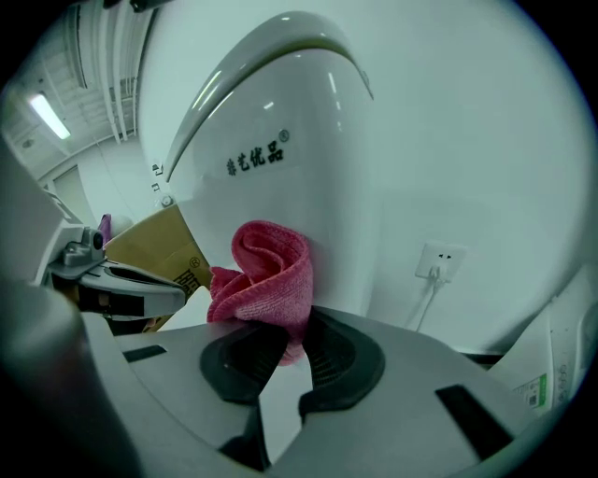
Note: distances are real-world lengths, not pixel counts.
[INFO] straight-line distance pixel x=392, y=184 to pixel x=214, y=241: 282 millimetres
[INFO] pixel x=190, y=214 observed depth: 196 millimetres
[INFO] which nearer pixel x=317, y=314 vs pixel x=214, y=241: pixel x=317, y=314
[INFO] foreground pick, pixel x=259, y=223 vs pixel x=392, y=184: pixel x=259, y=223
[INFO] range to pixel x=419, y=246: 213 millimetres
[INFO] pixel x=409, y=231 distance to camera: 213 millimetres
